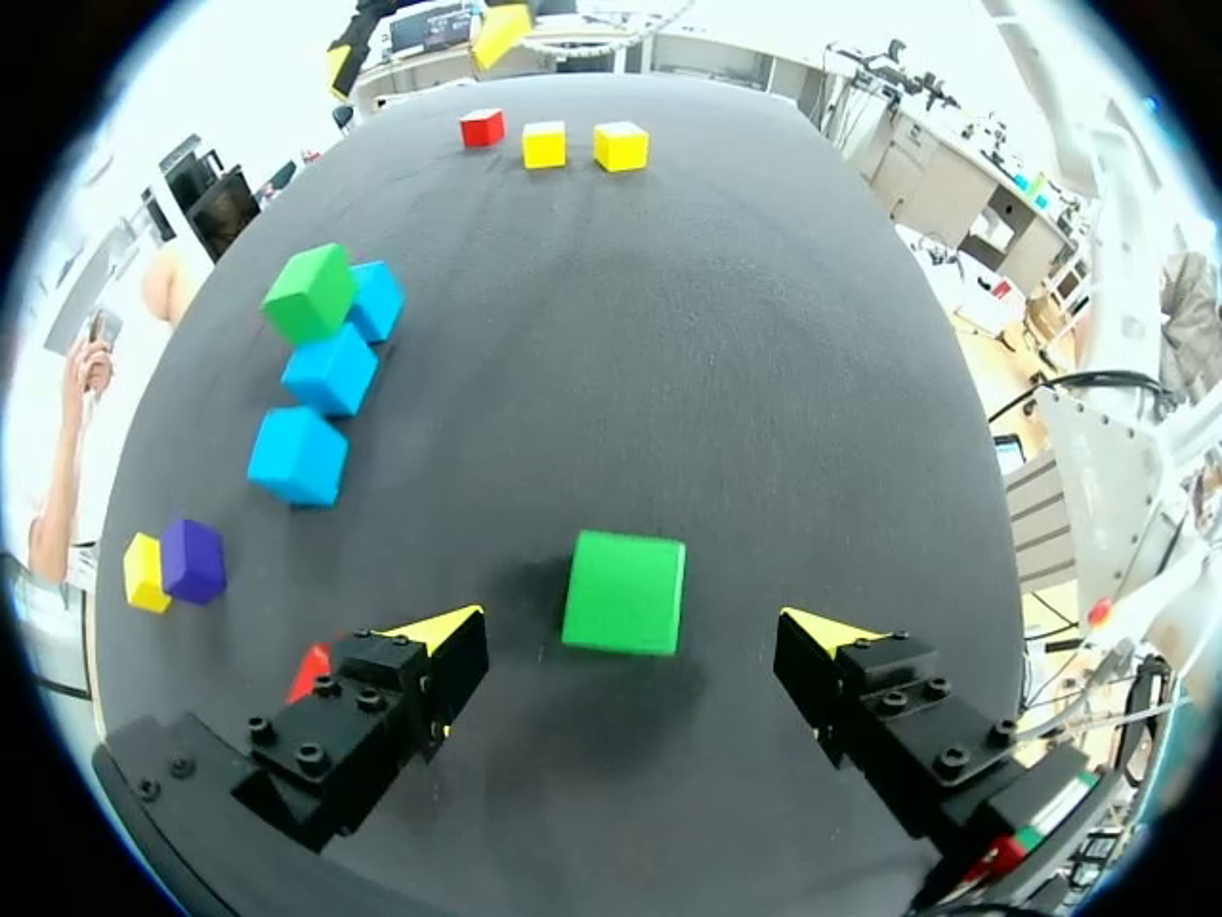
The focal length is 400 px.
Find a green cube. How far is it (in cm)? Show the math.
Location: (625, 577)
Edges: (569, 587), (679, 600)
Apparent size = √((679 − 569)² + (600 − 587)²) = 111 px
Physical size ≈ 2.9 cm
Depth = focal length × physical size ÷ apparent size = 400 × 2.9 ÷ 111 = 10.5 cm
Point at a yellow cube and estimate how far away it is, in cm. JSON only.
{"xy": [621, 144], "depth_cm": 21.5}
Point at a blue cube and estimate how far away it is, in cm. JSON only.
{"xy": [329, 373], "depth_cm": 12.5}
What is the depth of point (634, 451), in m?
0.150
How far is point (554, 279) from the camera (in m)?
0.184
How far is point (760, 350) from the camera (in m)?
0.174
